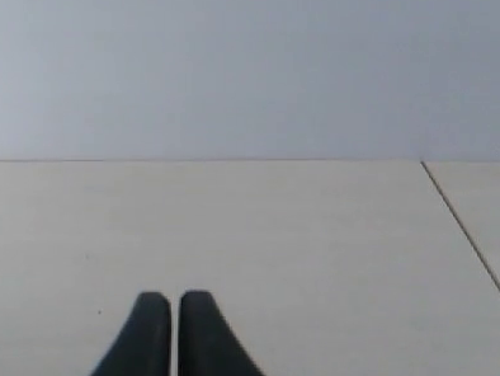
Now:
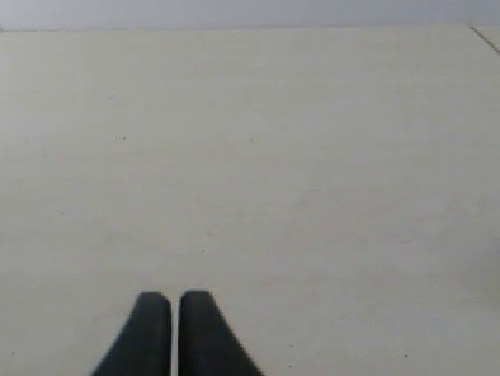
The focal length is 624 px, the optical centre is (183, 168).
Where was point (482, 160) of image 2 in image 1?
[419, 342]
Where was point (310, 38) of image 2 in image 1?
[275, 173]
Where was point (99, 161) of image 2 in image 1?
[76, 342]
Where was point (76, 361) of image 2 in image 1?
out of view
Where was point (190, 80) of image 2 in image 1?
[162, 231]
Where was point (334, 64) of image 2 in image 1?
[295, 210]
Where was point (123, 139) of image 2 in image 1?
[98, 311]
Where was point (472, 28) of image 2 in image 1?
[424, 162]
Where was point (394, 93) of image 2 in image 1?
[347, 251]
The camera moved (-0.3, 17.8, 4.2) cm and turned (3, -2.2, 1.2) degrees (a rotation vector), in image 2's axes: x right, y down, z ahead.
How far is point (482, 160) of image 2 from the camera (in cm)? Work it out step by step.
In image 1: (419, 342)
Lens distortion: small
Without the rotation = (419, 342) rotated by (-3, 2.2, -1.2) degrees = (455, 375)
Disparity in y = 375 - 160 = 215 px
Pixels from centre = 375 - 168 = 207 px
Depth = (focal length · move down - pixels from centre · move ahead) / disparity = (624 · 17.8 - 207 · 4.2) / 215 = (11107.2 - 869.4) / 215 = 10237.8 / 215 = 47.6 cm
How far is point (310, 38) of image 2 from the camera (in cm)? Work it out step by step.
In image 1: (275, 173)
Lens distortion: small
Without the rotation = (275, 173) rotated by (-3, 2.2, -1.2) degrees = (300, 204)
Disparity in y = 204 - 38 = 166 px
Pixels from centre = 204 - 168 = 36 px
Depth = (focal length · move down - pixels from centre · move ahead) / disparity = (624 · 17.8 - 36 · 4.2) / 166 = (11107.2 - 151.2) / 166 = 10956 / 166 = 66.0 cm
